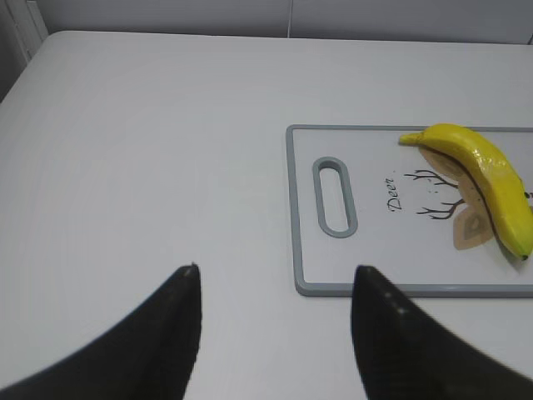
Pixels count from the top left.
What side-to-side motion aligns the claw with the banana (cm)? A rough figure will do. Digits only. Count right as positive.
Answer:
23
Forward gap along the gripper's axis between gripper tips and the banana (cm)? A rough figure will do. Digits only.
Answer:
29
